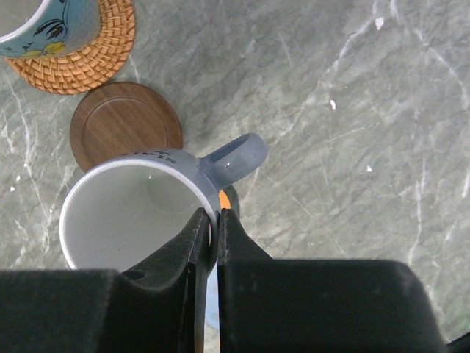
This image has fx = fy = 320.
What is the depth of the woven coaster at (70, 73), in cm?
24.9
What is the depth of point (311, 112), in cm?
27.1
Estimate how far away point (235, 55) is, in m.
0.26
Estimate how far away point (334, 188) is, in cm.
28.6
